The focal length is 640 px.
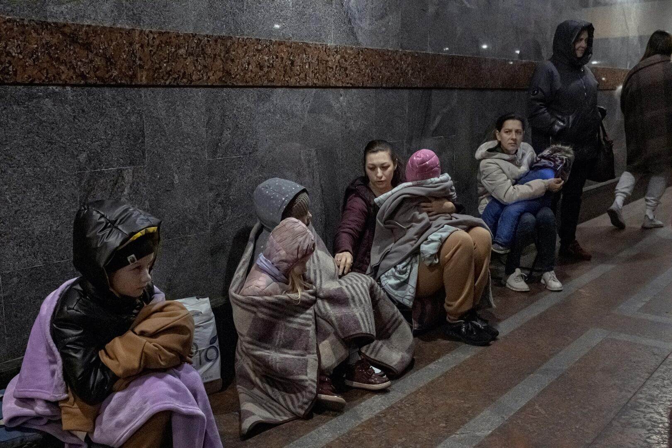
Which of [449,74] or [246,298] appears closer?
[246,298]

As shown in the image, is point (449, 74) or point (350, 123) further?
point (449, 74)

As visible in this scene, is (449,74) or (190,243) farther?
(449,74)

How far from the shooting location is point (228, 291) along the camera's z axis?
389cm

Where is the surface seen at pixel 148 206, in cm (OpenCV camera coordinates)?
(-102, -9, 348)

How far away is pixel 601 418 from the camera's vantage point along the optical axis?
10.6ft

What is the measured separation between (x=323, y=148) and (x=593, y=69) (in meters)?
5.66

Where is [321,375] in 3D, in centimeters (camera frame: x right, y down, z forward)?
(-8, 80, 340)

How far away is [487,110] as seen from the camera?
251 inches

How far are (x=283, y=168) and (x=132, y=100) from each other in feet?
3.91

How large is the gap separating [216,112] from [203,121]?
11 centimetres

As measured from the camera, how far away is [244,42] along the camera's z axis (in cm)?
381

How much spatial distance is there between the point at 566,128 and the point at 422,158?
231 cm

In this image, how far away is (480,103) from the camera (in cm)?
627

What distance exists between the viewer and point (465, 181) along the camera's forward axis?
618 centimetres

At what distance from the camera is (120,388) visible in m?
2.33

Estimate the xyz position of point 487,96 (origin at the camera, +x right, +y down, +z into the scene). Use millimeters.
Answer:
(1492, -1263, 6340)

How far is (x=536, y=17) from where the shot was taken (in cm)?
702

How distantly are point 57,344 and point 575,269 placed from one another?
4.77 meters

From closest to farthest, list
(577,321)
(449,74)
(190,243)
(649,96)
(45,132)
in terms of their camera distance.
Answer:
(45,132) → (190,243) → (577,321) → (449,74) → (649,96)

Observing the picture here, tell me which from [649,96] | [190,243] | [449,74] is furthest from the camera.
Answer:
[649,96]

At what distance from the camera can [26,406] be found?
2.28 metres

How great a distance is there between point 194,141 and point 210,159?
157 millimetres
